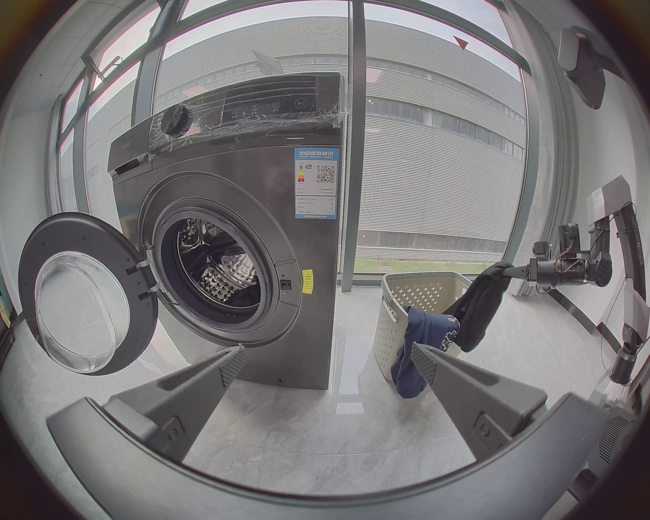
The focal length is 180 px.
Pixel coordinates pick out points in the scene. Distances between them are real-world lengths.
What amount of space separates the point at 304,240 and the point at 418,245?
3.578 feet

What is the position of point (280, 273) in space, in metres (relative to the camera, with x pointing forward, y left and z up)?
(0.338, 0.087, -0.028)

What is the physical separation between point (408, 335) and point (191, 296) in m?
0.61

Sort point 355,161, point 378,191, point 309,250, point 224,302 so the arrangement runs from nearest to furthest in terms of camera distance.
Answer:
point 309,250
point 224,302
point 355,161
point 378,191

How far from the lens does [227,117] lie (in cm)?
20.5

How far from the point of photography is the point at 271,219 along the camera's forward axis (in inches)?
11.23

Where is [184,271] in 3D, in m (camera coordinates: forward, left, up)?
(0.436, 0.416, -0.034)

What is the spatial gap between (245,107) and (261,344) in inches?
20.48

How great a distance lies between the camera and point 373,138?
85.7 cm

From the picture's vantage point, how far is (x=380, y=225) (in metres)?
1.08

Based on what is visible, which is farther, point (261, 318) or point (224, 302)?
point (224, 302)

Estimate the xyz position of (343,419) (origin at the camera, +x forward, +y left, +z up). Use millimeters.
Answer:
(448, -61, -525)

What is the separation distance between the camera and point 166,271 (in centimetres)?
36.2

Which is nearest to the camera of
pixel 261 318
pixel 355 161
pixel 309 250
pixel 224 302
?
pixel 309 250

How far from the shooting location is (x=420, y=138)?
2.753 ft

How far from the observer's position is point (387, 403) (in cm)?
49.0

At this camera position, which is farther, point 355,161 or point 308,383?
point 355,161

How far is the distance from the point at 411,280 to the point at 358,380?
1.431ft

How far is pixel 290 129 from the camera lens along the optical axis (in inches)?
8.63

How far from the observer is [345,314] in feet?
3.05

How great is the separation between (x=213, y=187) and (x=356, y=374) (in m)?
0.74

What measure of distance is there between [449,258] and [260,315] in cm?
137.3
